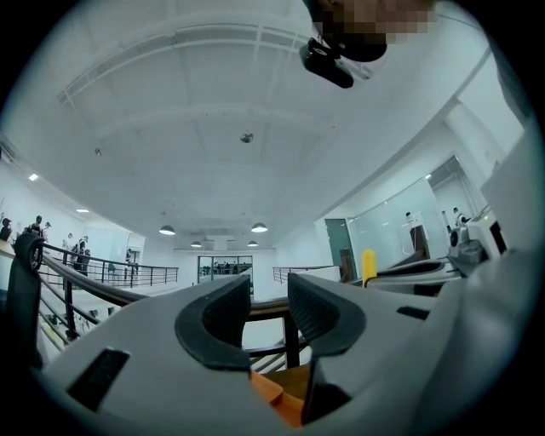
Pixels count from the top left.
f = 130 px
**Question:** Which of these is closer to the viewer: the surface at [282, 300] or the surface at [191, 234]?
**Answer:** the surface at [282, 300]

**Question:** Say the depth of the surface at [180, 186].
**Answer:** 9.6 ft

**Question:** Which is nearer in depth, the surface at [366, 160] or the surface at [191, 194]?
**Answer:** the surface at [366, 160]

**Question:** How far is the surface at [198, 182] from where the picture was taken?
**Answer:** 9.7 ft

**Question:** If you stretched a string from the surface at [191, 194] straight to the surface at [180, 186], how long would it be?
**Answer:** 1.3 ft

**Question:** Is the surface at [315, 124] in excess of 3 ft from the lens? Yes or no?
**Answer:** yes

